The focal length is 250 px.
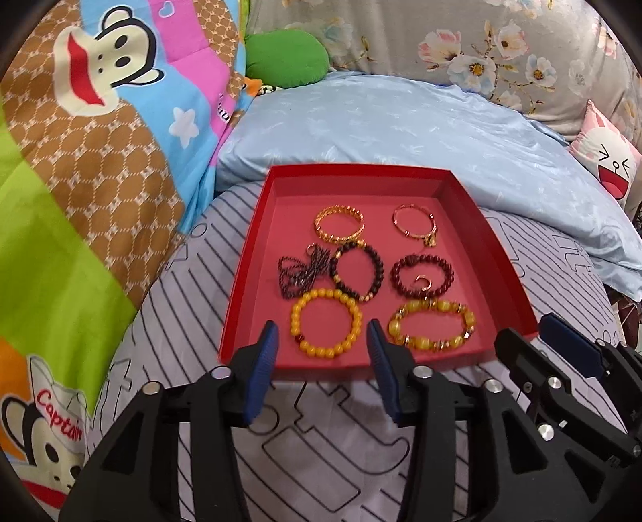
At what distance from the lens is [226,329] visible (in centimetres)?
15.3

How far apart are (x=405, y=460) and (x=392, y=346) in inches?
4.65

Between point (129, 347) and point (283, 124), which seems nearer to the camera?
point (129, 347)

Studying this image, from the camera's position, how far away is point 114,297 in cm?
18.2

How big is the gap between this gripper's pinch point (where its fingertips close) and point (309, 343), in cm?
7.0

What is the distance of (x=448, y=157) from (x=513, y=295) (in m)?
0.270

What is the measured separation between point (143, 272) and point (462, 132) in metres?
0.634

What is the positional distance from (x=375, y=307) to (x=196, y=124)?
0.348 meters

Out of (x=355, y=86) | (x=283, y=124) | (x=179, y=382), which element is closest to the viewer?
(x=179, y=382)

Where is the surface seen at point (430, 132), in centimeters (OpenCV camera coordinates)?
(22.0, -25.8, 41.2)

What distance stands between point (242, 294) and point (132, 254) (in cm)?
14.3

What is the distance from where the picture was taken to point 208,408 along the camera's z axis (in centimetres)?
5.8

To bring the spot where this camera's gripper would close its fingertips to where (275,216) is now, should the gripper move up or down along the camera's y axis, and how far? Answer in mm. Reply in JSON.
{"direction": "up", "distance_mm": 90}

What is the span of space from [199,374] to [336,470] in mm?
132

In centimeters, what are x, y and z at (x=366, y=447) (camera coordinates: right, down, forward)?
(3.3, 13.3, 13.7)

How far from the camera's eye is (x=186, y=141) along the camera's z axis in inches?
11.02

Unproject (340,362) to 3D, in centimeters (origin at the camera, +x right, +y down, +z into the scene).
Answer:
(1.6, 7.9, 18.1)

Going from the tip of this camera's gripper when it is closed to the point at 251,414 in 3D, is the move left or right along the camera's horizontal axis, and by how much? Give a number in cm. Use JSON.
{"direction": "left", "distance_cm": 2.2}

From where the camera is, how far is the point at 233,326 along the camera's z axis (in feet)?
0.544

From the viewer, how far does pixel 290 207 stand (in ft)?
1.009

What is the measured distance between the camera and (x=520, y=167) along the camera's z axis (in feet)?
1.145

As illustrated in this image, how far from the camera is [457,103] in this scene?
638 millimetres

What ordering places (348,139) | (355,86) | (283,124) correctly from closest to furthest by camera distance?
(348,139) < (283,124) < (355,86)

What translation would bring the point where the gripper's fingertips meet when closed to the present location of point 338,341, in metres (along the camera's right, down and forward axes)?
(0.014, 0.031, 0.064)

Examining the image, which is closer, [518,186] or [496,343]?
[496,343]

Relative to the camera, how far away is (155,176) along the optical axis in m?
0.228

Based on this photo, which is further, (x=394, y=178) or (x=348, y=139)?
(x=348, y=139)
